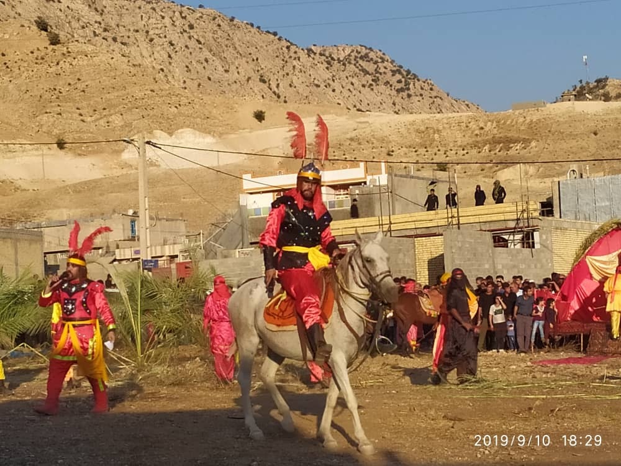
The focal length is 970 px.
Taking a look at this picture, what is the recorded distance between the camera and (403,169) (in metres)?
76.5

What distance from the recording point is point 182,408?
12.2 m

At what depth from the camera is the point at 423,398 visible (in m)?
12.7

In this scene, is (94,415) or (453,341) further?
(453,341)

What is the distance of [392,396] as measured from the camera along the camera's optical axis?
1317 cm

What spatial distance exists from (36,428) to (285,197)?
3.68 meters

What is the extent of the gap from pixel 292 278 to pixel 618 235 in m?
13.0

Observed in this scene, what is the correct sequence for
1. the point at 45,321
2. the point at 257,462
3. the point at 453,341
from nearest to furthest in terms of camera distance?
the point at 257,462 → the point at 453,341 → the point at 45,321

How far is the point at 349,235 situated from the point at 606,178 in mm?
11714

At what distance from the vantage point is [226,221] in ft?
166

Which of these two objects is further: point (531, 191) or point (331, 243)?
point (531, 191)

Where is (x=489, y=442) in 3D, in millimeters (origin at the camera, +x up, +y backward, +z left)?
(-1990, -9234, -1706)

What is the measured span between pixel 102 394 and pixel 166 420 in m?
1.40

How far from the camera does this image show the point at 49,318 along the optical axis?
19141 mm

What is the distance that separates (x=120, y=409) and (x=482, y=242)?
1748cm

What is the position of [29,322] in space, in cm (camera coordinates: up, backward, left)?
(-175, -1894, 549)

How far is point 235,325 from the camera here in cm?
1102

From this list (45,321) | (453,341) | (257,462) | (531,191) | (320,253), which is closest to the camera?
(257,462)

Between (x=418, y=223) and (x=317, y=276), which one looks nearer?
(x=317, y=276)

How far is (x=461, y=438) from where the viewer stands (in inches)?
372

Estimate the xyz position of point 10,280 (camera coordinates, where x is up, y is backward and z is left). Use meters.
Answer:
(-1.02, -20.91, 6.46)

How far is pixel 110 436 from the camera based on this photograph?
9.70 m

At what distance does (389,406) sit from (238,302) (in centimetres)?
241
